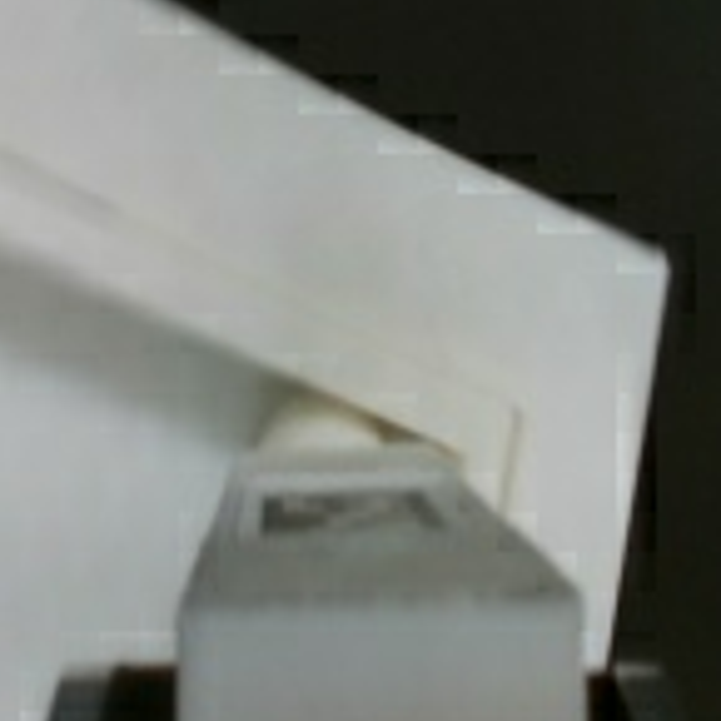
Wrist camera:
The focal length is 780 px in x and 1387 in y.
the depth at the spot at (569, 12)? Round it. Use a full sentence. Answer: In this image, the depth of the spot at (569, 12) is roughly 6 inches.
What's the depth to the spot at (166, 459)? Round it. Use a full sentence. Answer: The z-distance from the camera to the spot at (166, 459) is 6 inches.
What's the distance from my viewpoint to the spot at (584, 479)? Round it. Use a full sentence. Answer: The spot at (584, 479) lies at roughly 5 inches from the camera.
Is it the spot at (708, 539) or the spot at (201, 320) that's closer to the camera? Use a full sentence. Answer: Depth-wise, of the spot at (708, 539) and the spot at (201, 320), the nearer is the spot at (201, 320).
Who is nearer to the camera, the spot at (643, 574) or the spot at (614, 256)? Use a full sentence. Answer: Looking at the spot at (643, 574) and the spot at (614, 256), what sits nearer the lens is the spot at (614, 256).
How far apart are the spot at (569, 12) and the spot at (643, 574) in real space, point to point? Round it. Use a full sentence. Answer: Taking depth into account, the spot at (569, 12) and the spot at (643, 574) are 3 inches apart.
